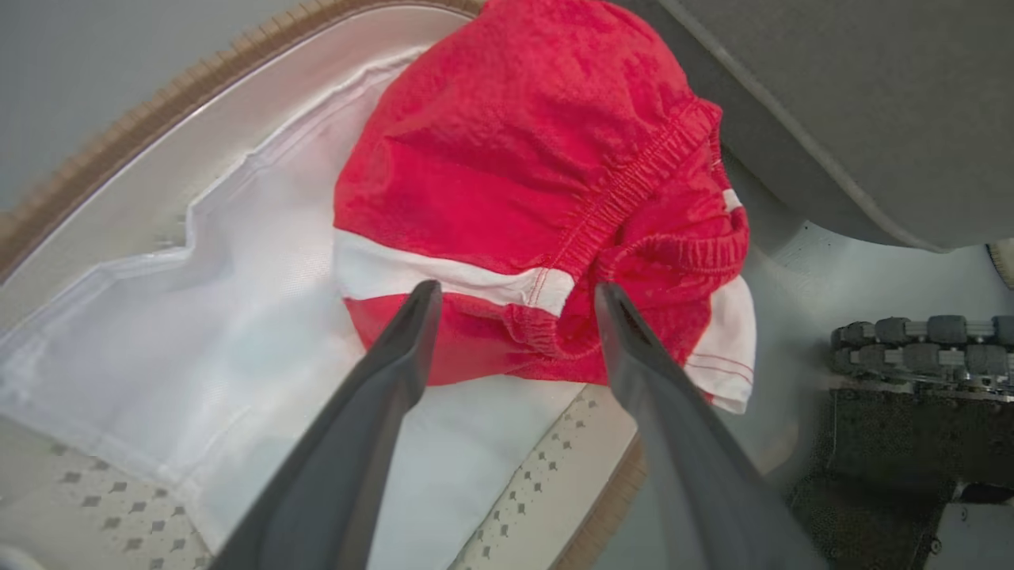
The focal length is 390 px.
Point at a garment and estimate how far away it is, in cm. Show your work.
Location: (533, 184)
Endpoints: (339, 176), (744, 213)
Size in pixels = sqrt((744 - 339)^2 + (213 - 176)^2) = 407 px
True size: about 20.6 cm
Distance from the camera = focal length * true size / size in pixels = 390 * 20.6 / 407 = 19.7 cm
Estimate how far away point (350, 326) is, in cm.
23.6
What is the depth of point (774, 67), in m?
0.243
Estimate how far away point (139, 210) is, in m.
0.154
